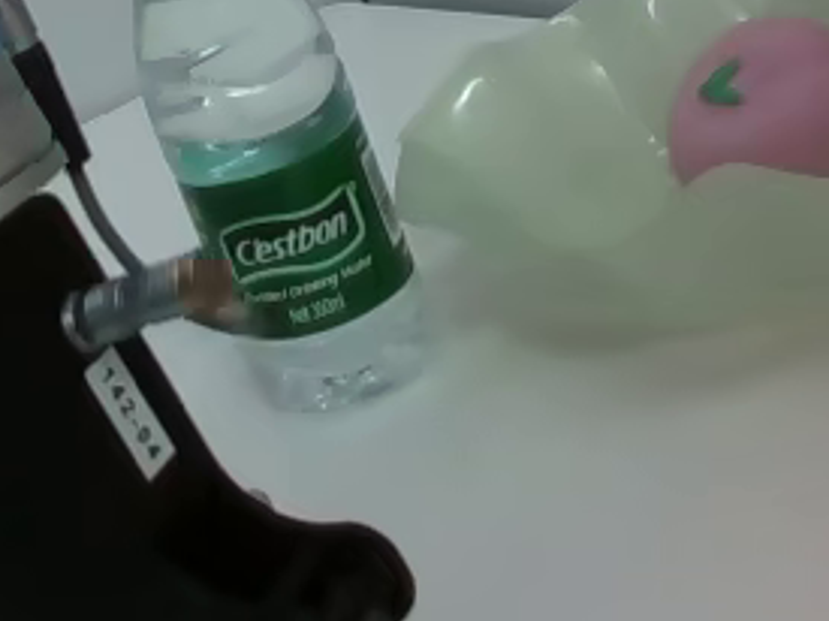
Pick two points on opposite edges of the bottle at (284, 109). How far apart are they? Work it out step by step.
Physical size ≈ 5.7 cm
Edges: (168, 155), (348, 85)
Size in pixels = √((348 - 168)² + (155 - 85)²) = 193 px
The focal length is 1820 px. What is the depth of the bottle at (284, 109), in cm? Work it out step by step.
Depth = focal length · physical size / size in pixels = 1820 · 5.7 / 193 = 53.8 cm
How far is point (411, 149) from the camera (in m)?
0.588
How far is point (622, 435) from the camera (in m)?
0.485
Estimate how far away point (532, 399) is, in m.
0.520
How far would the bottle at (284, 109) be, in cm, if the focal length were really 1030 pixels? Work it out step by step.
Depth = focal length · physical size / size in pixels = 1030 · 5.7 / 193 = 30.4 cm
